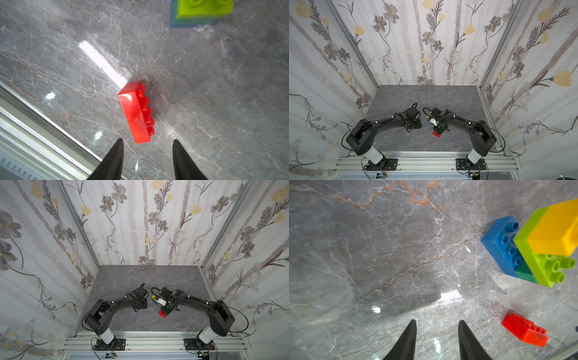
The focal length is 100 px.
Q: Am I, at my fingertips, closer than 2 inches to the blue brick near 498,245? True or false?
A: False.
